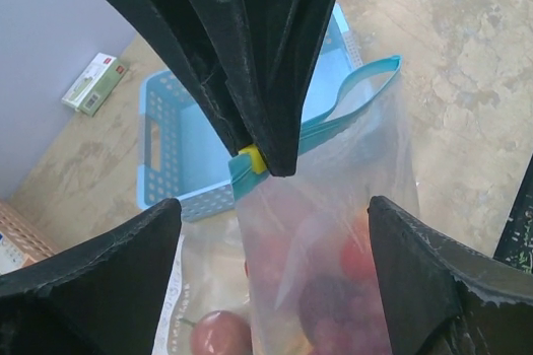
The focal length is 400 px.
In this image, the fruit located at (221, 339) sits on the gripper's left.
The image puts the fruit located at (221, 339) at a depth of fifteen inches.
